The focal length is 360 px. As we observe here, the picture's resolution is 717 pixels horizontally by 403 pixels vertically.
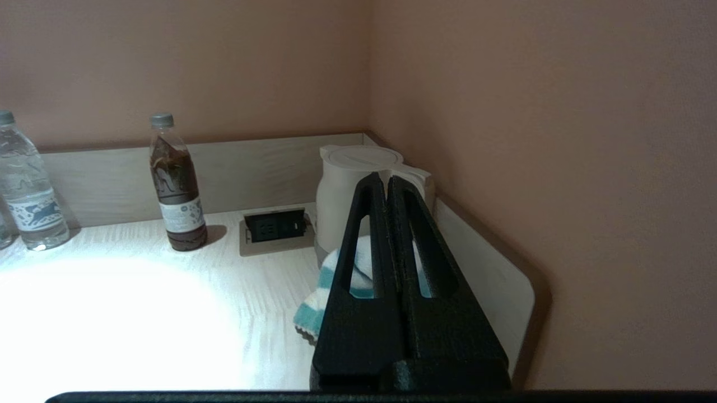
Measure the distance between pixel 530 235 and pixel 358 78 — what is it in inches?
19.52

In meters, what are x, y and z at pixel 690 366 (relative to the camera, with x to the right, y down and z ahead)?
(0.213, 0.104, 0.229)

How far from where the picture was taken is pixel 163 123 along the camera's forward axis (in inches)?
21.18

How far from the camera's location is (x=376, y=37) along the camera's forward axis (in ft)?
2.185

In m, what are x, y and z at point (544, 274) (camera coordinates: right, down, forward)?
(0.174, 0.067, 0.337)

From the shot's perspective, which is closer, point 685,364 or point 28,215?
point 685,364

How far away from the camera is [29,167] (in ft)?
1.866

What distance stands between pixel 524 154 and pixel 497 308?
6.46 inches

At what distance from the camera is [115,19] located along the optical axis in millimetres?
578

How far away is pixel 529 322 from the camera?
339 millimetres

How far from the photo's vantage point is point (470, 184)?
1.411 ft

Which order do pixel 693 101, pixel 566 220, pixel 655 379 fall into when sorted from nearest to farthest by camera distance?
pixel 693 101 < pixel 655 379 < pixel 566 220

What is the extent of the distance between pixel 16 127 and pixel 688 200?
824 millimetres

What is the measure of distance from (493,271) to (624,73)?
0.705ft

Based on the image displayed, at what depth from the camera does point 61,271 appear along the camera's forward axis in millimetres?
566

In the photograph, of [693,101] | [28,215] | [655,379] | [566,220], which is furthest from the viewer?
[28,215]

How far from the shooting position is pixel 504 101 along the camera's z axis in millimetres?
361

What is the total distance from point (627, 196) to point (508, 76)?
0.161 m

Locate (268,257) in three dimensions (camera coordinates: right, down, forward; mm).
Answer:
(-155, 91, 610)

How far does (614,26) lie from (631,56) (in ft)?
0.087

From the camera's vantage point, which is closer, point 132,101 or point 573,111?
point 573,111

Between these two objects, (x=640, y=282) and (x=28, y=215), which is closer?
(x=640, y=282)

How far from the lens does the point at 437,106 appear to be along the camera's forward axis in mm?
482
